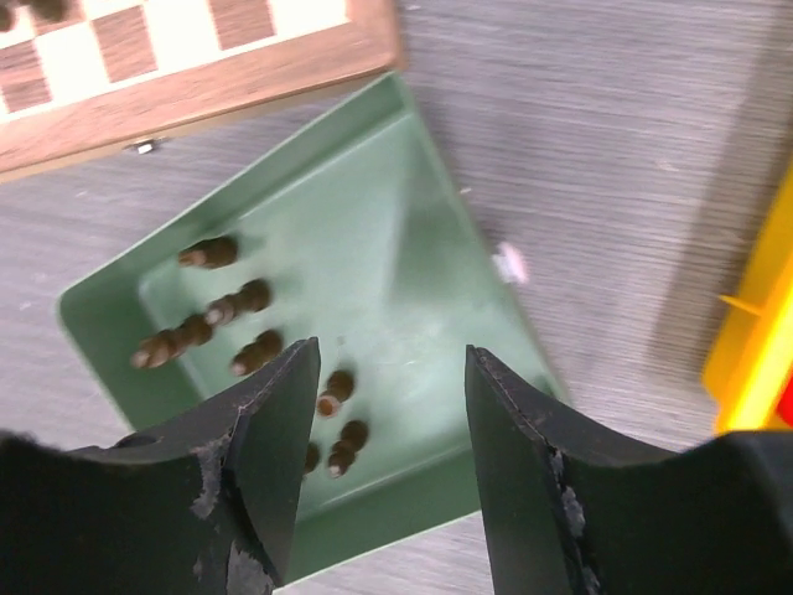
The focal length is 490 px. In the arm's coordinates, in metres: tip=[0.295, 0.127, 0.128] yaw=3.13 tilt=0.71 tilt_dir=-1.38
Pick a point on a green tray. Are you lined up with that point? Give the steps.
Green tray: at (351, 217)
Spot straight below the gripper: (429, 293)
Gap right in the image ~ -0.041 m
Gap up in the image ~ 0.040 m
Image right, in the arm's axes = (cos(yaw), sin(yaw)) = (cos(3.13), sin(3.13)) = (-1.000, 0.012)
Image up, in the arm's axes = (-sin(yaw), cos(yaw)) = (-0.012, -1.000)
Move = gap right * image right + gap up * image up = -0.041 * (-1.000, 0.012) + 0.040 * (-0.012, -1.000) = (0.041, -0.040) m
Target = tip + move = (0.295, 0.127) + (0.041, -0.040) = (0.336, 0.087) m
Length of the move = sqrt(0.041**2 + (-0.040)**2) = 0.057 m
Lined up (within 0.02 m)? 0.057 >= 0.02, so no
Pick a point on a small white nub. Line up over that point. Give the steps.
Small white nub: at (511, 263)
Spot straight below the gripper: (429, 293)
Gap right in the image ~ 0.042 m
Gap up in the image ~ 0.016 m
Image right, in the arm's axes = (cos(yaw), sin(yaw)) = (cos(3.13), sin(3.13)) = (-1.000, 0.012)
Image up, in the arm's axes = (-sin(yaw), cos(yaw)) = (-0.012, -1.000)
Move = gap right * image right + gap up * image up = 0.042 * (-1.000, 0.012) + 0.016 * (-0.012, -1.000) = (-0.042, -0.015) m
Target = tip + move = (0.295, 0.127) + (-0.042, -0.015) = (0.253, 0.112) m
Length of the move = sqrt((-0.042)**2 + (-0.015)**2) = 0.045 m
Lined up before moving (within 0.02 m)? 0.045 >= 0.02, so no
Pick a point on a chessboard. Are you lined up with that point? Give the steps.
Chessboard: at (100, 81)
Spot straight below the gripper: (429, 293)
Gap right in the image ~ -0.161 m
Gap up in the image ~ 0.105 m
Image right, in the arm's axes = (cos(yaw), sin(yaw)) = (cos(3.13), sin(3.13)) = (-1.000, 0.012)
Image up, in the arm's axes = (-sin(yaw), cos(yaw)) = (-0.012, -1.000)
Move = gap right * image right + gap up * image up = -0.161 * (-1.000, 0.012) + 0.105 * (-0.012, -1.000) = (0.160, -0.107) m
Target = tip + move = (0.295, 0.127) + (0.160, -0.107) = (0.455, 0.020) m
Length of the move = sqrt(0.160**2 + (-0.107)**2) = 0.192 m
Lined up (within 0.02 m)? 0.192 >= 0.02, so no
